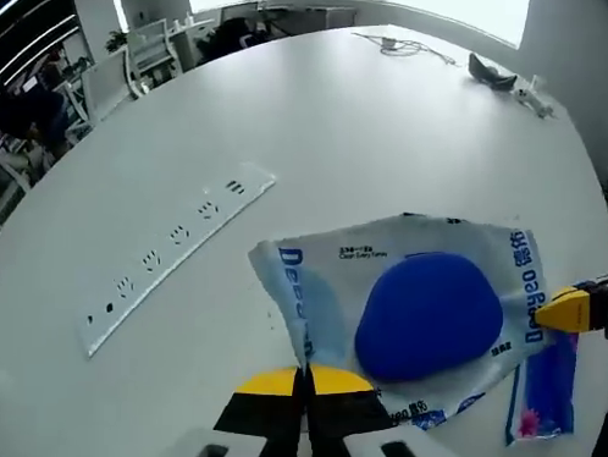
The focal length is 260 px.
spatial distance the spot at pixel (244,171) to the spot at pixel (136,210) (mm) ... 155
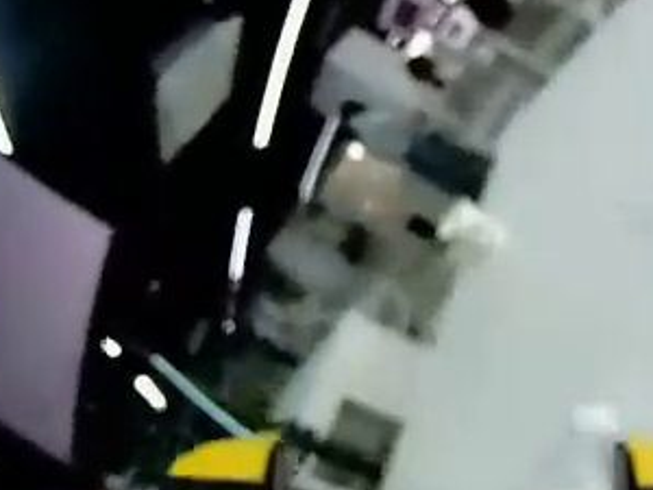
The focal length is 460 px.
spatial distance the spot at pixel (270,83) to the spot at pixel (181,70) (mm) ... 2041
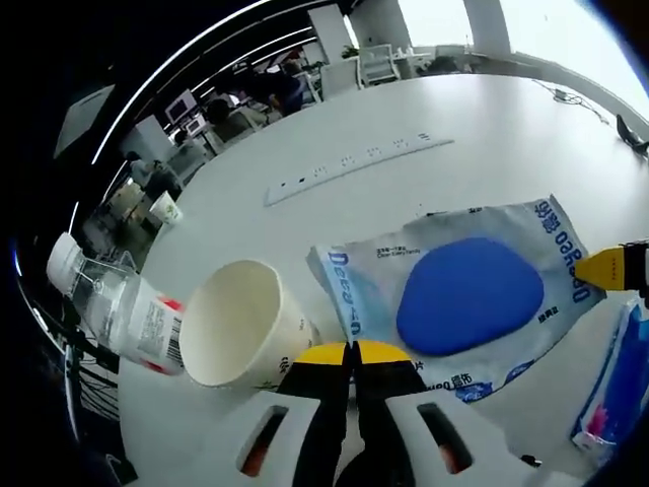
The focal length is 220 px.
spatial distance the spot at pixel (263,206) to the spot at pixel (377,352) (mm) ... 273
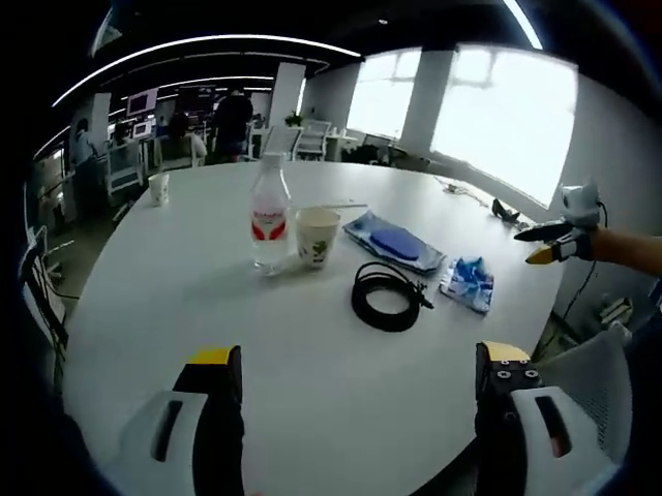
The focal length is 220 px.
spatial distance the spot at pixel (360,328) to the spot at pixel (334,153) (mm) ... 3316
